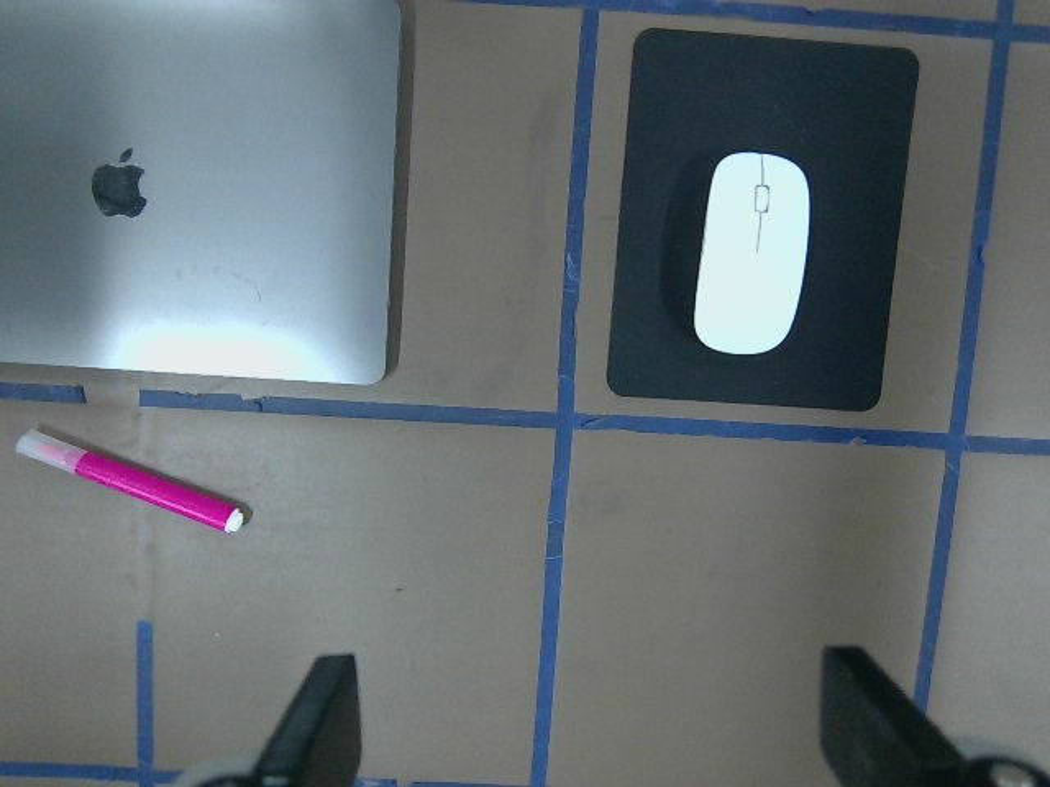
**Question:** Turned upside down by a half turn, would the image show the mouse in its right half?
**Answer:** no

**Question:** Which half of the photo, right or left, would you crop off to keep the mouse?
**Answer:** left

